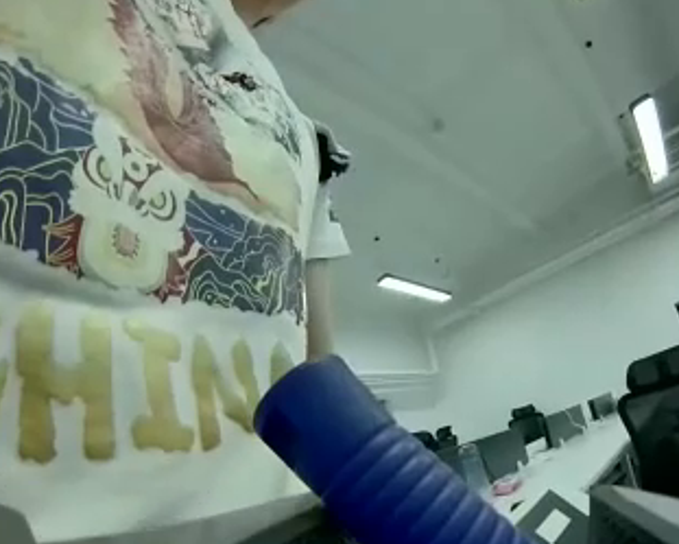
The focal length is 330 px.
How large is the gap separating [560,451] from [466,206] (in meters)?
3.10

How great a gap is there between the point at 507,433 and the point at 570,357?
317.0cm

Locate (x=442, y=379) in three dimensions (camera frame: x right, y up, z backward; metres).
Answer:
(1.845, -2.010, -5.755)

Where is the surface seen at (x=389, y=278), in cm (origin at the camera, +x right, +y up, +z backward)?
(61.1, -7.6, -413.0)

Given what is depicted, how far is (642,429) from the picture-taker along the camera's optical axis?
103.8cm

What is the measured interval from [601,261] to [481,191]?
2176mm

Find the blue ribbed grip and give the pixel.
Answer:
(429, 536)

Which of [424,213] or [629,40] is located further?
[424,213]

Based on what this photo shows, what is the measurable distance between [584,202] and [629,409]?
12.795ft

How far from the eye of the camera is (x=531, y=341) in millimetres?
4416

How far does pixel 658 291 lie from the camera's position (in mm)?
2963

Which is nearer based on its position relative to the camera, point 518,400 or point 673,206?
point 673,206

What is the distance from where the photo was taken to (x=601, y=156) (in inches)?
124.48

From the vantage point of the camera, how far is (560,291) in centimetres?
418.6

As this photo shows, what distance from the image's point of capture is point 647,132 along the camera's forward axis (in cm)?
193.4

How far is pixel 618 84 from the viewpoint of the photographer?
245.9 centimetres

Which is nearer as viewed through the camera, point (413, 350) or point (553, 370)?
point (553, 370)

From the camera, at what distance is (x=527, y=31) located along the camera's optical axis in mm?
2229
